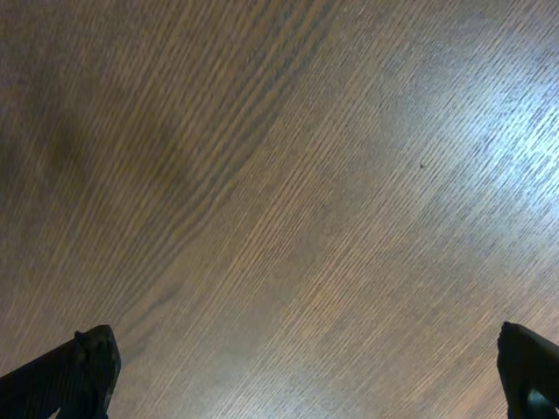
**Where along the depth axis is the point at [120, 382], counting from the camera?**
26.1 cm.

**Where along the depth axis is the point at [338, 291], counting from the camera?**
23.6 cm.

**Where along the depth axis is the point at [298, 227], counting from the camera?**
22.0 cm.

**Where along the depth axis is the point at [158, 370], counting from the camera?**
25.8 cm.

